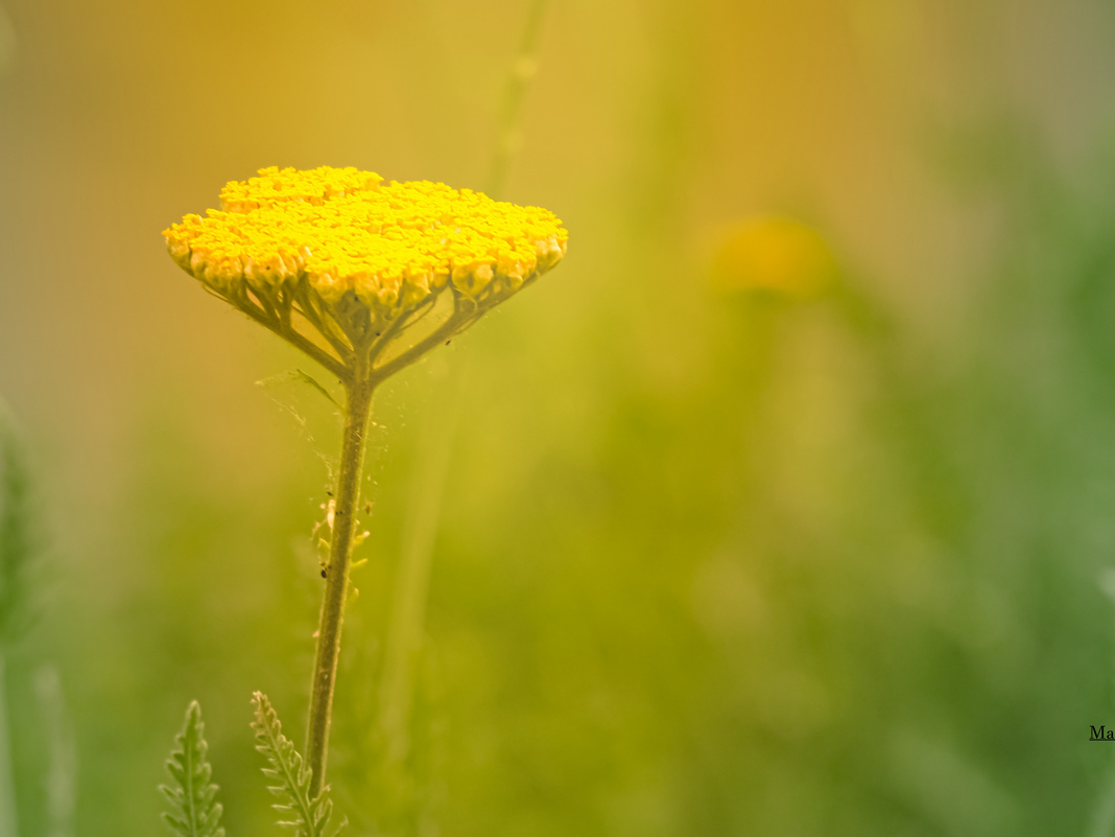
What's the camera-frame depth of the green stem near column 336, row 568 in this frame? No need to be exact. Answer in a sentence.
It's roughly 25 cm from the lens.
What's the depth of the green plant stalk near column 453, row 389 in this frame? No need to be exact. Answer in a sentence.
It's roughly 39 cm from the lens.
